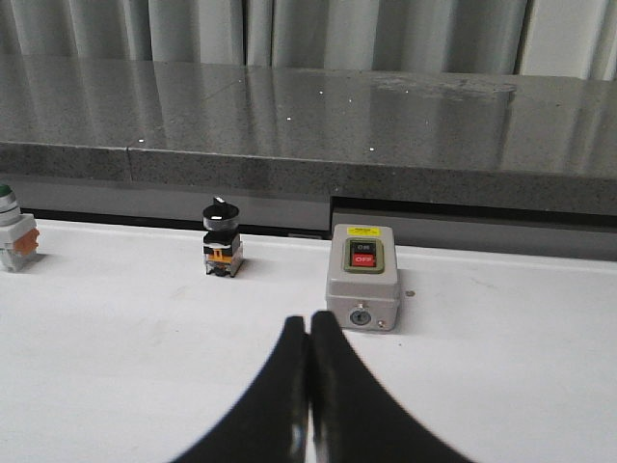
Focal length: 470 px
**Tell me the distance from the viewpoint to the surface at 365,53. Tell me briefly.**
Somewhere near 1.057 m.

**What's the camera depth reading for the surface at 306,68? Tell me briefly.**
It's 1.054 m away.

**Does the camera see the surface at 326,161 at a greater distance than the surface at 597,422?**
Yes.

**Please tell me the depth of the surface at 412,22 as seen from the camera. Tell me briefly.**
Its depth is about 1.063 m.

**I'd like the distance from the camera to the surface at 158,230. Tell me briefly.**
It's about 0.554 m away.

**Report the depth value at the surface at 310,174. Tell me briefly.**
Somewhere near 0.497 m.

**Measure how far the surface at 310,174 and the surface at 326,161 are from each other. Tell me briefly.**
It's about 0.021 m.

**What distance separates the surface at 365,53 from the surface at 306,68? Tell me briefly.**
They're about 0.136 m apart.

